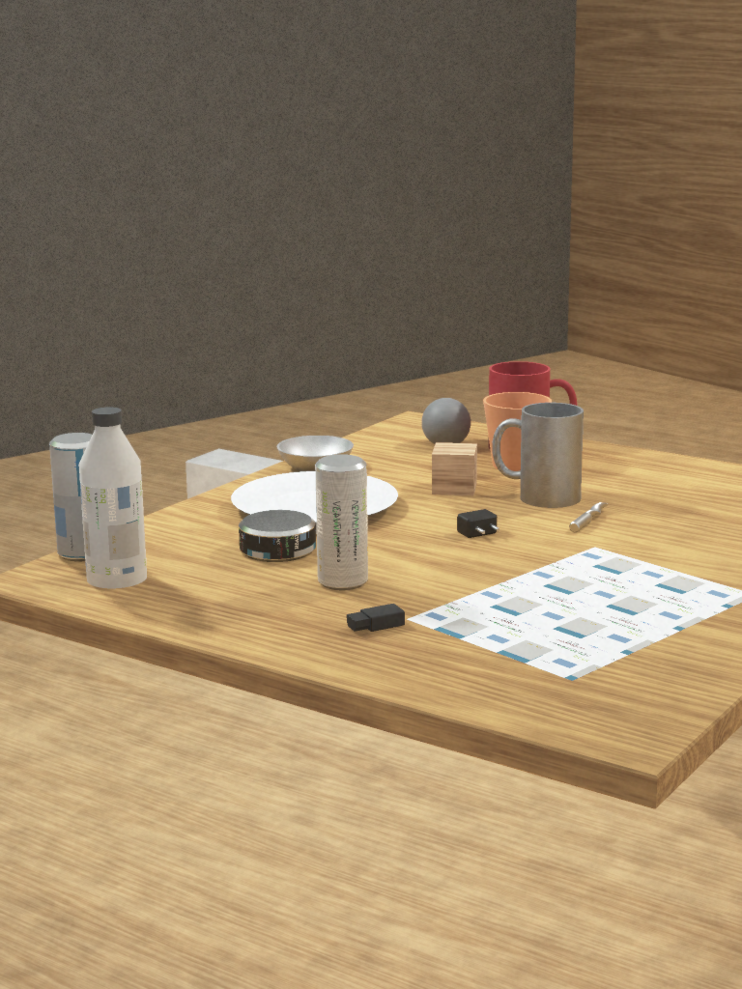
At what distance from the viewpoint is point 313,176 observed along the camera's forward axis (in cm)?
566.4

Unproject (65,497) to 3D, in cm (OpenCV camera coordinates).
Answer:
(-33.0, 0.4, 174.7)

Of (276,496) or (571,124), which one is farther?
(571,124)

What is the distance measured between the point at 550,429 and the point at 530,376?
22.6 cm

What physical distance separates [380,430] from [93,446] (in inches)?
26.85

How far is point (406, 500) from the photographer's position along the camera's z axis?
1965 mm

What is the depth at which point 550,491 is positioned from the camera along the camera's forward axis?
1.926m

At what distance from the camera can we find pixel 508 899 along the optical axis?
268.0cm

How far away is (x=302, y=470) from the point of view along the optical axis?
2071 millimetres

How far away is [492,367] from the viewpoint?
85.17 inches

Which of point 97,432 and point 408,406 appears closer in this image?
point 97,432

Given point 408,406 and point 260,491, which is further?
point 408,406

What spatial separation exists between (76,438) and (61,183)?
3.530 m

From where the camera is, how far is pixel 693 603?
1.634m

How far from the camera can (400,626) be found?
1585 millimetres

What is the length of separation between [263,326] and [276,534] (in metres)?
3.996

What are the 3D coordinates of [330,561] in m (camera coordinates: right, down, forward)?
(-0.041, 0.069, 1.668)
